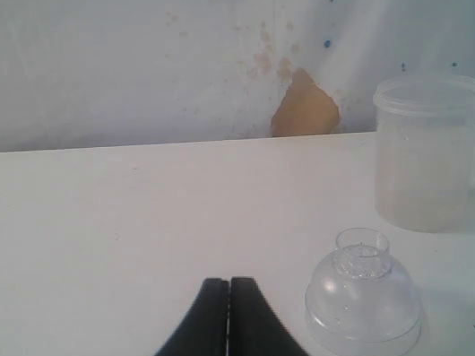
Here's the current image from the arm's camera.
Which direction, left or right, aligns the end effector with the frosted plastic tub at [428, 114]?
The frosted plastic tub at [428, 114] is positioned to the gripper's right.
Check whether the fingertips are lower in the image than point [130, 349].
No.
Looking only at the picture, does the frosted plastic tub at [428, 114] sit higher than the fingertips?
Yes.
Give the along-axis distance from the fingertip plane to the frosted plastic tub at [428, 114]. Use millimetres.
Along the gripper's pointing direction, the frosted plastic tub at [428, 114] lies ahead of the fingertips by 294 mm.
